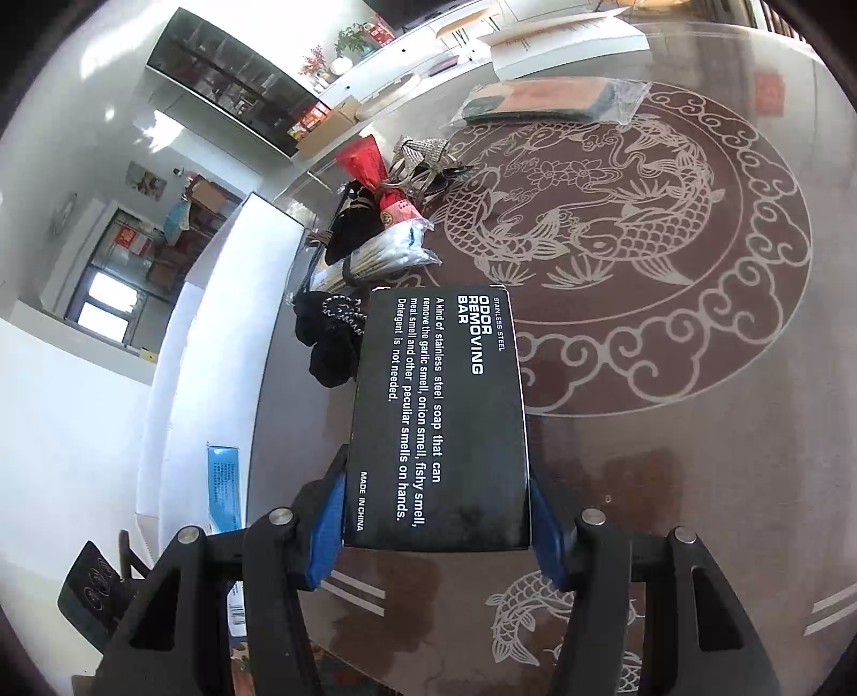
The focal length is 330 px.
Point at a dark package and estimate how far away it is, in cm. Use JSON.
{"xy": [435, 469], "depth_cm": 10.5}
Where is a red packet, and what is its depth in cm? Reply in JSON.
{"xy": [361, 158], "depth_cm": 26.1}
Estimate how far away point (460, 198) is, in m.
0.252
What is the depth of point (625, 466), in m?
0.129
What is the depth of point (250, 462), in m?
0.316
